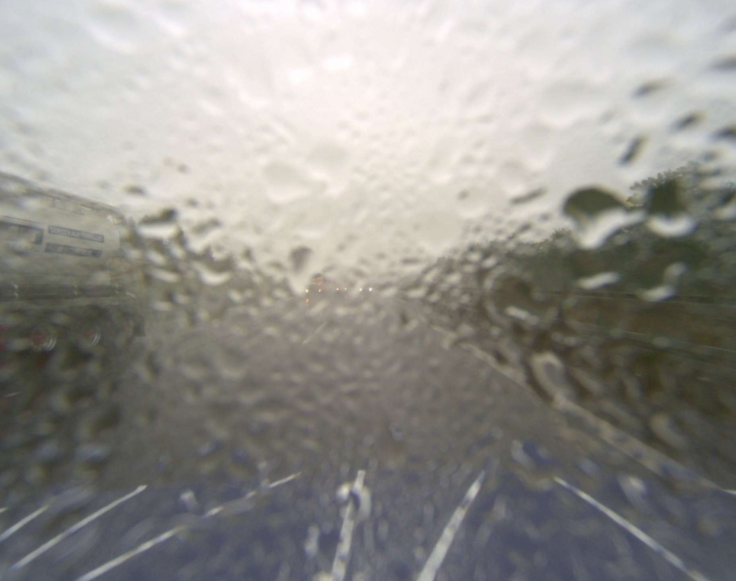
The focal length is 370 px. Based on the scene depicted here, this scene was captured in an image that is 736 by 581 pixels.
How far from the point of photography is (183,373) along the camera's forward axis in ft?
23.1

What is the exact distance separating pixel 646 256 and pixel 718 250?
318 inches

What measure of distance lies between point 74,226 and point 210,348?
421 cm

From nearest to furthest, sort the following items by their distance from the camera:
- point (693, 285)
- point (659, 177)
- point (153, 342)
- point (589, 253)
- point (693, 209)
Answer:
point (153, 342), point (693, 285), point (693, 209), point (659, 177), point (589, 253)

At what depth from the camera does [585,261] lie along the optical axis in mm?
49059

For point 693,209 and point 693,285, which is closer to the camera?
point 693,285

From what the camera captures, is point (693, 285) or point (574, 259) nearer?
point (693, 285)

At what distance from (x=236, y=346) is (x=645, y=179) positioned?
48.0 meters

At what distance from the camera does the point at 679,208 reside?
35.1 meters

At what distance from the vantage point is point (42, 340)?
742cm

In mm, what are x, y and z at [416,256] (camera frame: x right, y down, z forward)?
(409, -292, 3125)

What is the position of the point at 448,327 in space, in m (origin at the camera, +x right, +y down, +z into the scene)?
(2.84, 1.30, 13.01)

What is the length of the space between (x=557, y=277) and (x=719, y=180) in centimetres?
2202

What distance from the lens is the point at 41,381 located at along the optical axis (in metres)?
6.52

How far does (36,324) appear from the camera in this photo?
7067mm

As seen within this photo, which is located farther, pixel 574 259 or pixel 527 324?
pixel 574 259

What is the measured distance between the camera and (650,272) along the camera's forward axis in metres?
37.3

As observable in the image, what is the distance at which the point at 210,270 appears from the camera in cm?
4979

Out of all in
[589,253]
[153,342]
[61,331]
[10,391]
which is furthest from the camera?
[589,253]

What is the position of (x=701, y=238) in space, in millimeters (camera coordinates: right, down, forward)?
(28747, -4483, 31991)

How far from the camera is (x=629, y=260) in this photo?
40828mm

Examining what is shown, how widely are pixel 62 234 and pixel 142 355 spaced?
10.3ft

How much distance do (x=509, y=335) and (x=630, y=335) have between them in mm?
3250
